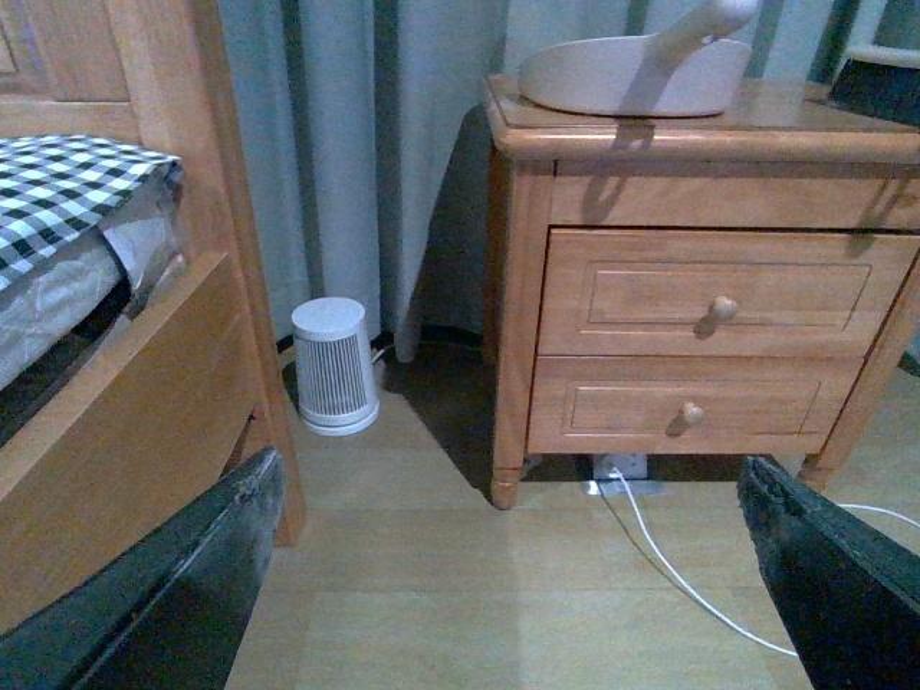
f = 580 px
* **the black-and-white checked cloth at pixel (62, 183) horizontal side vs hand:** left
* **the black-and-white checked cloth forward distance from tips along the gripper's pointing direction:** 29.6 cm
